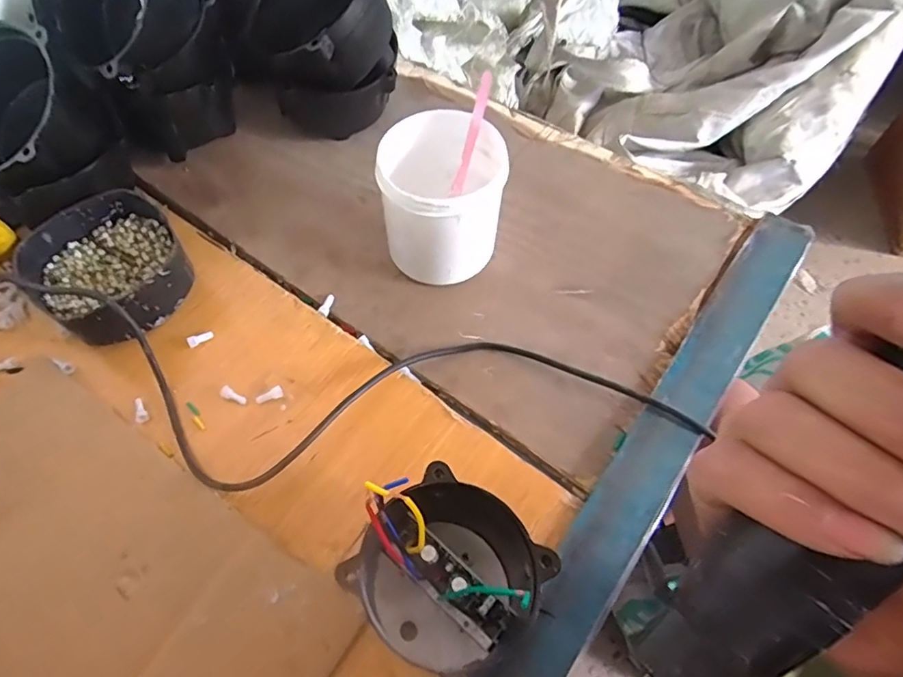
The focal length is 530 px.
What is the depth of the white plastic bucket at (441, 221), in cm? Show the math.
Edge pixels: (441, 108), (441, 286)
True span ≈ 14.2 cm
Span in pixels = 286 - 108 = 178 px
Depth = focal length · true span / span in pixels = 530 · 14.2 / 178 = 42.3 cm
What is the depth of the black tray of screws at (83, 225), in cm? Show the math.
Edge pixels: (37, 308), (176, 234)
True span ≈ 13.3 cm
Span in pixels = √((176 - 37)² + (308 - 234)²) = 157 px
Depth = focal length · true span / span in pixels = 530 · 13.3 / 157 = 44.9 cm
